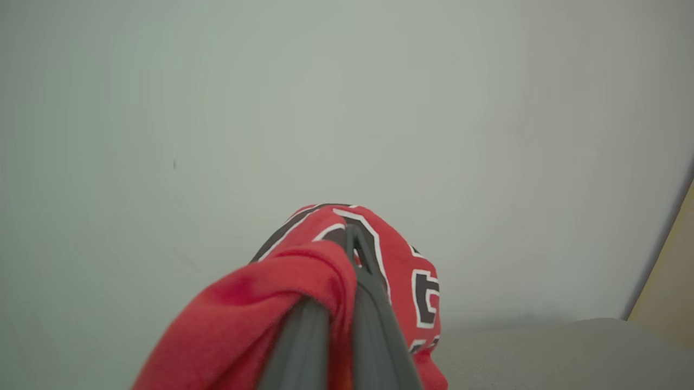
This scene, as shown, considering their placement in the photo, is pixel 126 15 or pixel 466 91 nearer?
pixel 126 15

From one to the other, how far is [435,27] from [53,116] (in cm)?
57.5

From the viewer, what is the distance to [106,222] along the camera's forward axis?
0.400 m

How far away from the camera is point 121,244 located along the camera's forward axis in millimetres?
413

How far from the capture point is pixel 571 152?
0.527 metres

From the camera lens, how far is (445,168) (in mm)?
492

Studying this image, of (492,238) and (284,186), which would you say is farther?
(492,238)

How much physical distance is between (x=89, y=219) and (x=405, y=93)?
53.5 centimetres

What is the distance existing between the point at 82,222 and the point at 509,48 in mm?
747

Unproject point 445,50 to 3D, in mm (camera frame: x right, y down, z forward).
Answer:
(163, -271, 429)

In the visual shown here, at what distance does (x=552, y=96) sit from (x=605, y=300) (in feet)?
1.957

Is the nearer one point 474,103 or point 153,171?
point 153,171

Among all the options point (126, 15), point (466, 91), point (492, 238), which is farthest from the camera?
point (492, 238)

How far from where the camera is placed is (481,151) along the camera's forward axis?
0.493 meters

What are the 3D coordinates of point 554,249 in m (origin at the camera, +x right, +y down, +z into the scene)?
(0.473, 0.077, 0.591)

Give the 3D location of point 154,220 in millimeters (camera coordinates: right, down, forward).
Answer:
(-302, 8, 415)

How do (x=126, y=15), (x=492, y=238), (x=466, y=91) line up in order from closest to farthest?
1. (x=126, y=15)
2. (x=466, y=91)
3. (x=492, y=238)

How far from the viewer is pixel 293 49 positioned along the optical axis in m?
0.389

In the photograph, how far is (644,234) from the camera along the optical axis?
2.120 feet

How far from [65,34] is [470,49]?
589mm

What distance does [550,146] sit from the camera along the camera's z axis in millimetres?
514

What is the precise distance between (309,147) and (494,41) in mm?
359

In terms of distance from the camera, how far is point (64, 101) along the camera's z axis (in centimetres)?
34.7
